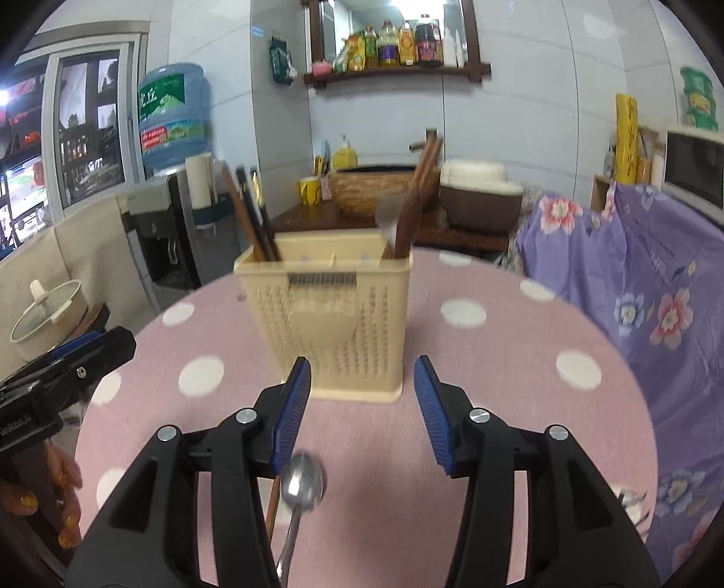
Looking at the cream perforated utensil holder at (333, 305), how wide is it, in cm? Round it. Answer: 13 cm
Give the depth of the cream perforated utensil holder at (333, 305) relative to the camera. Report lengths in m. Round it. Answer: 0.21 m
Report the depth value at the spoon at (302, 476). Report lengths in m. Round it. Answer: 0.18 m
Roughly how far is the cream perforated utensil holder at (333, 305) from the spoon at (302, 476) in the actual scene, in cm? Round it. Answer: 14 cm
